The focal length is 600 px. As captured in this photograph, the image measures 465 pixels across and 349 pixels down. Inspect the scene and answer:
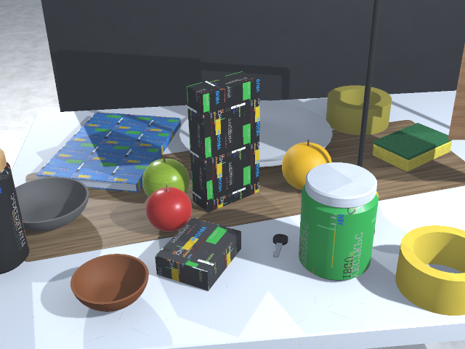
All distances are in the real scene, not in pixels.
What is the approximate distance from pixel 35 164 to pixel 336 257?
53.3 centimetres

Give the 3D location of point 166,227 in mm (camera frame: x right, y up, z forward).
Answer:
(-86, -69, 772)

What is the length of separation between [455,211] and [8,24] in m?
3.765

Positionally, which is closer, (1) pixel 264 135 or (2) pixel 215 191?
(2) pixel 215 191

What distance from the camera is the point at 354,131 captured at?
3.400 ft

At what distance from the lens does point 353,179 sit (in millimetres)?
676

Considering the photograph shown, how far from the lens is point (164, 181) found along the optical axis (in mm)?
817

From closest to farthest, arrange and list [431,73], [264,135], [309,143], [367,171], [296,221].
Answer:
[367,171], [296,221], [309,143], [264,135], [431,73]

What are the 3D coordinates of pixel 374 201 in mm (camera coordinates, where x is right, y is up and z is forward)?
(160, -31, 668)

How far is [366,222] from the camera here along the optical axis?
666mm

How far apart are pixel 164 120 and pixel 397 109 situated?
1.444 feet

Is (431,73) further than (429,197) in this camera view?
Yes

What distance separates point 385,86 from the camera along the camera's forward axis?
1471 mm

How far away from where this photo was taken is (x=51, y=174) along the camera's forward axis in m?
0.904

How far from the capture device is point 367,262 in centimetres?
70.5

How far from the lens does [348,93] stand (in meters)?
1.097

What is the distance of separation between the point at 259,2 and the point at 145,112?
1.323 ft
